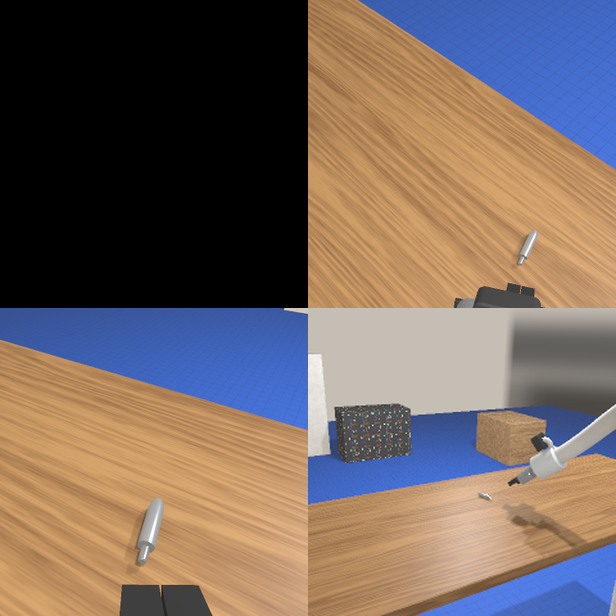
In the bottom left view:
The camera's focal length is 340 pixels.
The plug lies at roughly 21.8 cm from the camera.
